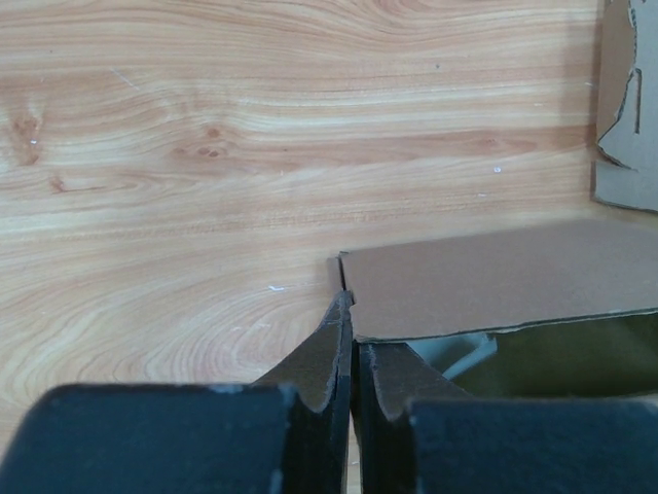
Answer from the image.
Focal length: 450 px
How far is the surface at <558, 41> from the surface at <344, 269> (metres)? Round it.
0.18 metres
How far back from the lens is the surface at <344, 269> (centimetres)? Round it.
19 centimetres
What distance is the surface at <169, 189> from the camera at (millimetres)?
223 millimetres
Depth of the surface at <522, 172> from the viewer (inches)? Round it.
9 inches
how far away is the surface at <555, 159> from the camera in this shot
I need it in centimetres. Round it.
22 centimetres
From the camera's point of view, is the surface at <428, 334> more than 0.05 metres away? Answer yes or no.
Yes
